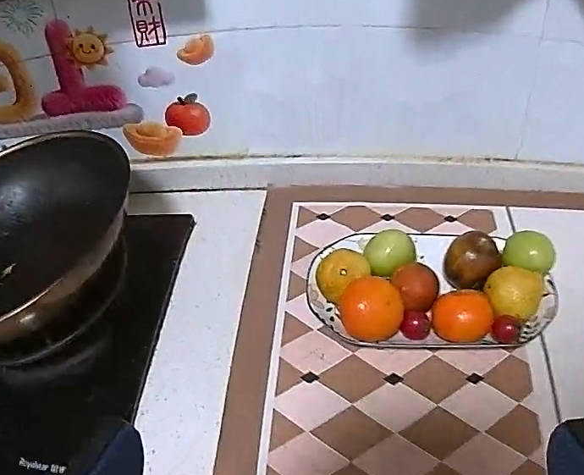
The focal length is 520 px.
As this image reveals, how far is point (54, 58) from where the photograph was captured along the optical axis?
610 millimetres

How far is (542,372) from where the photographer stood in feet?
1.552

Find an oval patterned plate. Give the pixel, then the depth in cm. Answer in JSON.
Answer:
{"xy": [547, 298], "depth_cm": 51.3}

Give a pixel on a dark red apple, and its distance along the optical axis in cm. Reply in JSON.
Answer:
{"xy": [471, 256], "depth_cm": 51.9}

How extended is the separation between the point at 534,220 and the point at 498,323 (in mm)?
234

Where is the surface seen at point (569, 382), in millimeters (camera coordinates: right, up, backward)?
(283, -146, -461)

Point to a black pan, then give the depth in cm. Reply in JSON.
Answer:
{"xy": [13, 240], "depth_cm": 58.9}

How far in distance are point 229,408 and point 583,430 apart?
42.8 cm

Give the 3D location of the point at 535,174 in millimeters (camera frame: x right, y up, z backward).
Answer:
(335, 91, -660)

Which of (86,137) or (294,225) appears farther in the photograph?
(294,225)

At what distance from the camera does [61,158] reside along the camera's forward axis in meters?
0.598

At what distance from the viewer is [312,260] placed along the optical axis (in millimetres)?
569

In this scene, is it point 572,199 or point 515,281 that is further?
point 572,199

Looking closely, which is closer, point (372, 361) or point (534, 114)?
point (372, 361)

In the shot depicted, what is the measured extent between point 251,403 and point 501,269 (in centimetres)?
28.6

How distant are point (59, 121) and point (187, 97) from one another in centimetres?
20.2

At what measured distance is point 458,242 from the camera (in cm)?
53.7

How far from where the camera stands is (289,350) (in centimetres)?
52.6

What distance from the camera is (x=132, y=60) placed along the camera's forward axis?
0.610 meters

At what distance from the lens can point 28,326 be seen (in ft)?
1.416
